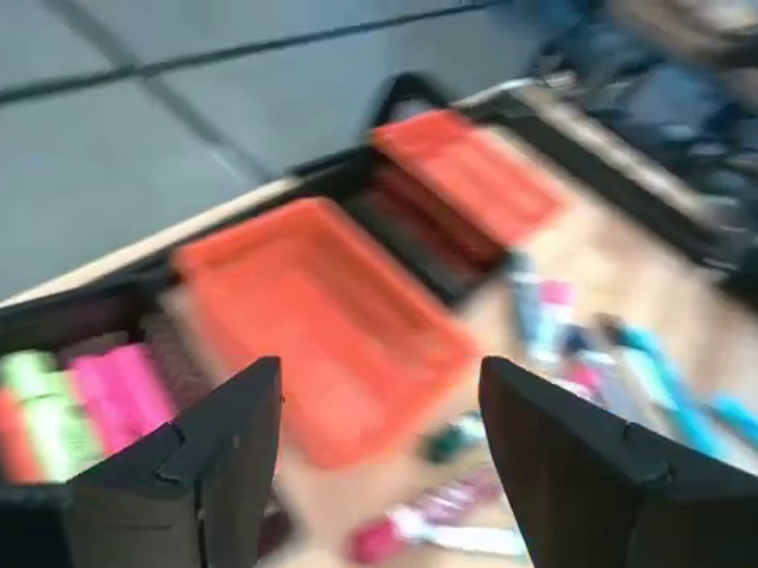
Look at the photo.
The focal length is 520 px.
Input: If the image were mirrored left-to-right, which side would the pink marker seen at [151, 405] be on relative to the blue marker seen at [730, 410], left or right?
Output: Right.
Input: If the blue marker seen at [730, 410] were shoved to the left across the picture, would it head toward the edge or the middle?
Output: The middle.
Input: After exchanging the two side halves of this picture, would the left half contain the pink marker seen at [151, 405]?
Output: No.
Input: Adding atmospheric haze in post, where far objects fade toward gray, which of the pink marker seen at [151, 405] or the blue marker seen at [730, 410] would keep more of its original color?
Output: The pink marker.
